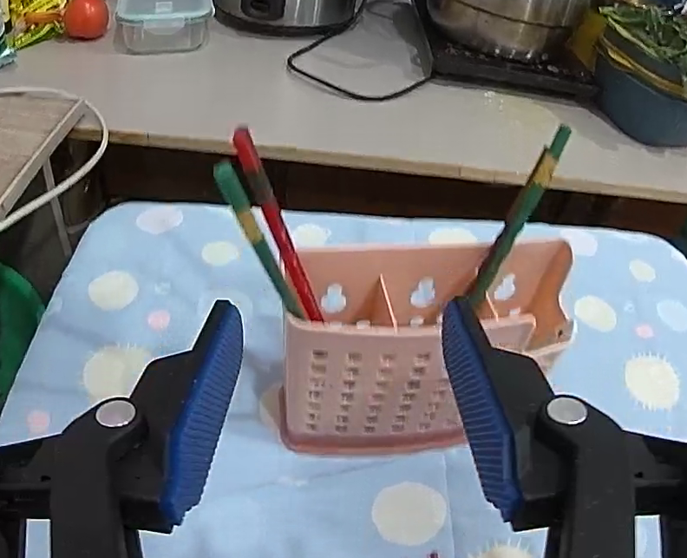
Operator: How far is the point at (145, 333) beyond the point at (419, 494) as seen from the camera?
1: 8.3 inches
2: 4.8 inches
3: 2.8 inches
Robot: 3
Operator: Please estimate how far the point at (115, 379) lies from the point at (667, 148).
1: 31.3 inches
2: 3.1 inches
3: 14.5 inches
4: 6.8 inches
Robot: 1
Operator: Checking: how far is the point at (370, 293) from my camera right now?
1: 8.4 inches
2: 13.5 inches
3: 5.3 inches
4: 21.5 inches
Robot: 2
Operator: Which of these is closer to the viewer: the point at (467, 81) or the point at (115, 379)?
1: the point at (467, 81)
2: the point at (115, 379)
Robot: 2
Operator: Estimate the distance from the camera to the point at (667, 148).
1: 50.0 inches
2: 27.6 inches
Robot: 2
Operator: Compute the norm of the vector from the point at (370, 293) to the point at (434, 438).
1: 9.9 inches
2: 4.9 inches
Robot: 2
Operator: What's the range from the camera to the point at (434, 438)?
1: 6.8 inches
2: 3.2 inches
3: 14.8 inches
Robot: 3
